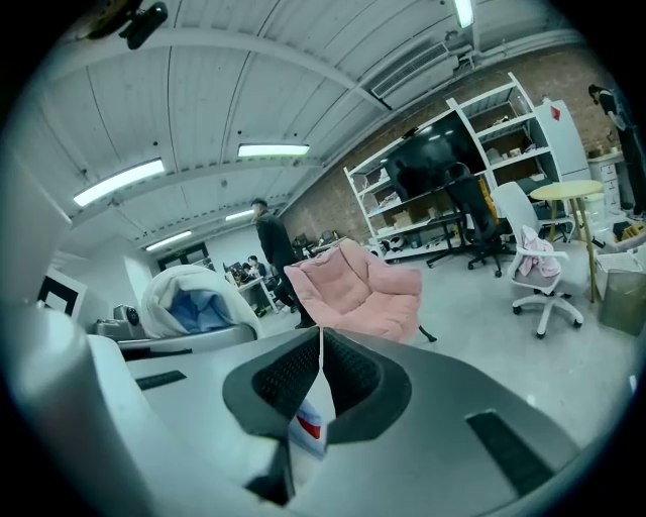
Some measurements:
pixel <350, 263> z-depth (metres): 1.21
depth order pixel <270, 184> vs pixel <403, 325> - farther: pixel <270, 184>
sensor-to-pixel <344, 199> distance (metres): 3.54
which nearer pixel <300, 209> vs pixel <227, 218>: pixel <227, 218>
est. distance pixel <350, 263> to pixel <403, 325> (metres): 0.63
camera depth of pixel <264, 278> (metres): 2.78
